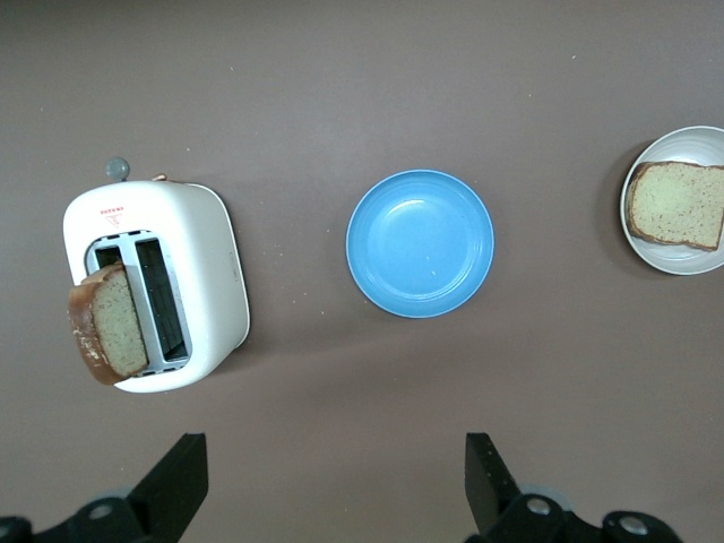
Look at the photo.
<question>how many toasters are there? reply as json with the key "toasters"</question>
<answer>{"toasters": 1}</answer>
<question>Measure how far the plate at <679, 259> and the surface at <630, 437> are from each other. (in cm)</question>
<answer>27.5</answer>
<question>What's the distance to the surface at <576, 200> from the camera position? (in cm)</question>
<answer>60.9</answer>
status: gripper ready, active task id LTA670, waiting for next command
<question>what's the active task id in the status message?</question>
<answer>it's LTA670</answer>
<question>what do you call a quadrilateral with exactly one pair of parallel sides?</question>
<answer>it's called a trapezoid, or a trapezium in british english.</answer>
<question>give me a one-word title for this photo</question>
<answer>breakfast</answer>
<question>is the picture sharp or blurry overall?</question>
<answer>fairly sharp overall</answer>
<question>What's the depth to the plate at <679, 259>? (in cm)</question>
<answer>61.0</answer>
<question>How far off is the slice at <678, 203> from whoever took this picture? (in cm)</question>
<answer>58.8</answer>
